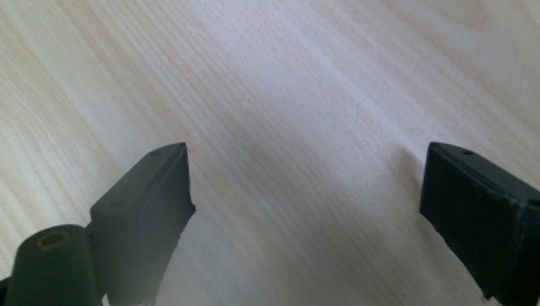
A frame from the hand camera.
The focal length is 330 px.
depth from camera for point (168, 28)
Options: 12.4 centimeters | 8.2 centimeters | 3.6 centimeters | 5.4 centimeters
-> 12.4 centimeters
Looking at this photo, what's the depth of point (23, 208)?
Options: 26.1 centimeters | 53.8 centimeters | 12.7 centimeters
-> 12.7 centimeters
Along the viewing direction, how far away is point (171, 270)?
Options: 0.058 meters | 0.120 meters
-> 0.120 meters
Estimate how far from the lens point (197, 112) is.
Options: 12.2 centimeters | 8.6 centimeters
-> 12.2 centimeters
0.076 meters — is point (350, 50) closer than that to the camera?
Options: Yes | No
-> No
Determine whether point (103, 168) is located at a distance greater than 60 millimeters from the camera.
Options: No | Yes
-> Yes
